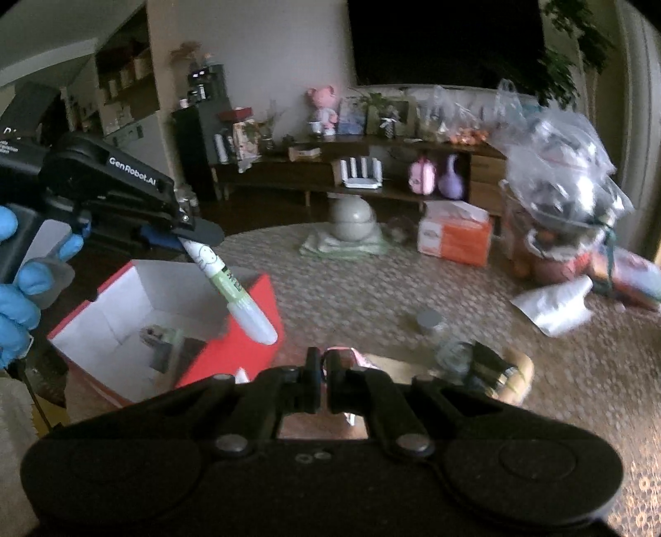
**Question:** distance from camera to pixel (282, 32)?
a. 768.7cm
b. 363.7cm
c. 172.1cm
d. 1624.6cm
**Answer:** c. 172.1cm

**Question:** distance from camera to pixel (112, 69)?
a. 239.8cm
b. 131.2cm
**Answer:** a. 239.8cm

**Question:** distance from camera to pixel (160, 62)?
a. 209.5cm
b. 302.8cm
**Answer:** a. 209.5cm

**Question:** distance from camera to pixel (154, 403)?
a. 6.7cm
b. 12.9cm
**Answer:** a. 6.7cm

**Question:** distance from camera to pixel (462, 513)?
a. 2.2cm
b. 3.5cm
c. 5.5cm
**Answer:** b. 3.5cm

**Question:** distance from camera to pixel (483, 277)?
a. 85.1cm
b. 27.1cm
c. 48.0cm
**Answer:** c. 48.0cm

